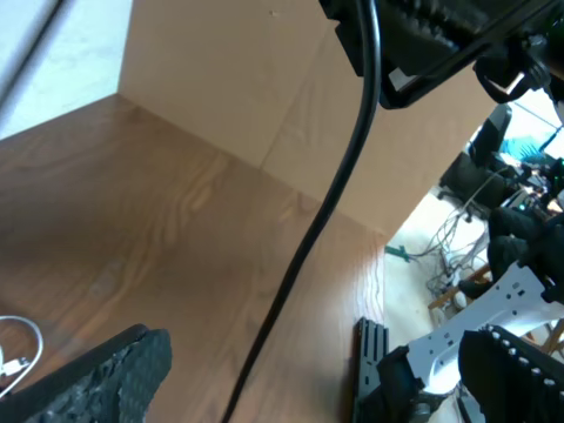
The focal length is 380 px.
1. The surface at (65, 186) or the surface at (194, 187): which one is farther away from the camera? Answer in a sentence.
Of the surface at (65, 186) and the surface at (194, 187), the camera is farther from the surface at (194, 187).
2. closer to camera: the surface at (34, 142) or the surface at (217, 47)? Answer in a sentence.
Of the surface at (34, 142) and the surface at (217, 47), the shallower in depth is the surface at (34, 142).
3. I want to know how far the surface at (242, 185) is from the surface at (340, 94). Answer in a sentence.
The straight-line distance between the surface at (242, 185) and the surface at (340, 94) is 31.5 cm.
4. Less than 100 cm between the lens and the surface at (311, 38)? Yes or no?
yes
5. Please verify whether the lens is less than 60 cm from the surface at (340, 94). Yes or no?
no
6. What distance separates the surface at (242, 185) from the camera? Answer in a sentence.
Seen from the camera, the surface at (242, 185) lies at a depth of 94.3 cm.
